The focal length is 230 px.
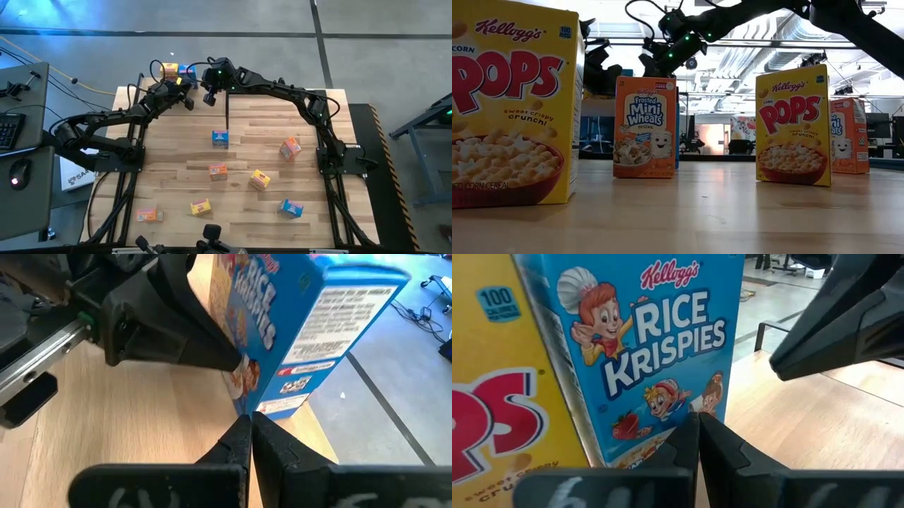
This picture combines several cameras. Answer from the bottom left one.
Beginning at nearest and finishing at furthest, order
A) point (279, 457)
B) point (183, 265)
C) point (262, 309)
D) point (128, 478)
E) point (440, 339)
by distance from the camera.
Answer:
point (128, 478) < point (279, 457) < point (262, 309) < point (183, 265) < point (440, 339)

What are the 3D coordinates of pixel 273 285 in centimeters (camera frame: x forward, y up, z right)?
(10.5, 4.4, 2.0)

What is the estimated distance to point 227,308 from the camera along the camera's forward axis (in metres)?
0.160

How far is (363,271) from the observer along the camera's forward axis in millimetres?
82

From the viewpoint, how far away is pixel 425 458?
1.385m

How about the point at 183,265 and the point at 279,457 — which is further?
the point at 183,265

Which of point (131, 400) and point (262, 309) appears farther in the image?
point (131, 400)

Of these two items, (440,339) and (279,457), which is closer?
(279,457)

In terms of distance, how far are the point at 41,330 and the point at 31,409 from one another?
4.1 centimetres

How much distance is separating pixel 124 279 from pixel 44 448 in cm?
11.2

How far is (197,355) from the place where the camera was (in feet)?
0.471

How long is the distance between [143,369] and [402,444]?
1.734m

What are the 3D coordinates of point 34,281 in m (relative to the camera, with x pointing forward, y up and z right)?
(0.118, 0.051, -0.102)

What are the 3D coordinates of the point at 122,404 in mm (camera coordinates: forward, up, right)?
(163, -18, -77)

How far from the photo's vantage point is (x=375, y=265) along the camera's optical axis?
3.36 inches

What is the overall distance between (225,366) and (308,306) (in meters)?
0.073

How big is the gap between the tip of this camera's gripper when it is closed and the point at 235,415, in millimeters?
65

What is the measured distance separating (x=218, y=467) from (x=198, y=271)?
0.297 meters

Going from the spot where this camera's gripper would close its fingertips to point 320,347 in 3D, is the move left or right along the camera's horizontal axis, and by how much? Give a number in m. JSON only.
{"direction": "right", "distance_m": 0.032}

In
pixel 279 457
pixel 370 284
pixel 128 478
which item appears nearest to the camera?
pixel 128 478

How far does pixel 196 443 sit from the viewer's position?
6.15 inches

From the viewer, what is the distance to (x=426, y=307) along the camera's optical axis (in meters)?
2.548

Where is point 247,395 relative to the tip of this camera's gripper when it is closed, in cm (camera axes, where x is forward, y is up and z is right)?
(3.9, 0.8, 0.1)

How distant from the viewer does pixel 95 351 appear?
18.6 centimetres

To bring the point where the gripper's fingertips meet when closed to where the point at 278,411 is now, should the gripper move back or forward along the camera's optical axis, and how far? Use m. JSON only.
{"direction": "forward", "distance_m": 0.050}

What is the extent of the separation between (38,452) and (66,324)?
82mm

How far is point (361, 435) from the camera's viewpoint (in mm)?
1413
